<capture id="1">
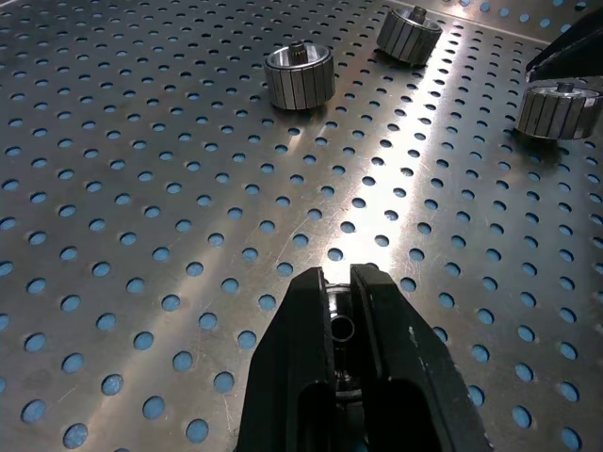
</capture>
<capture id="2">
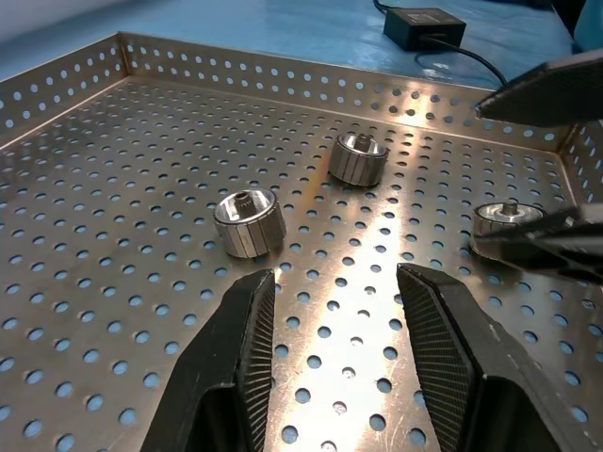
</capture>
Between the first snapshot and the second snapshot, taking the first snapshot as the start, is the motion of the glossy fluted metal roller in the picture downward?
yes
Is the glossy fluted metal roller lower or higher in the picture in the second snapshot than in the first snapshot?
lower
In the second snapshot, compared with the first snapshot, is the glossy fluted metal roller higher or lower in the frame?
lower
